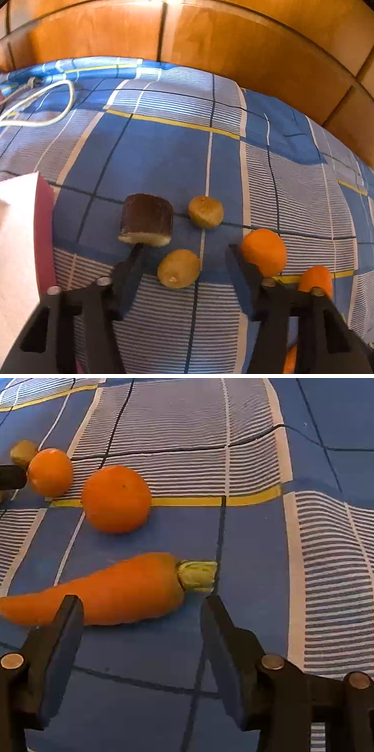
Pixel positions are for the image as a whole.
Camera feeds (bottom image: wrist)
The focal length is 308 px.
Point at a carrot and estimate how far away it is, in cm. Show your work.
Pixel: (107, 588)
Edges: (100, 569), (117, 625)
Apparent span = √((117 − 100)² + (625 − 569)²) = 59 px
Real span ≈ 2.8 cm
Depth = focal length × real span ÷ apparent span = 308 × 2.8 ÷ 59 = 14.6 cm
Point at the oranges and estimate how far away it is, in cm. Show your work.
Pixel: (51, 473)
Edges: (29, 484), (71, 463)
Apparent span = √((71 − 29)² + (484 − 463)²) = 47 px
Real span ≈ 3.4 cm
Depth = focal length × real span ÷ apparent span = 308 × 3.4 ÷ 47 = 22.3 cm
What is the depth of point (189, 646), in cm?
13.3
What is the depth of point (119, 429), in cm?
25.1
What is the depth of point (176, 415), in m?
0.240
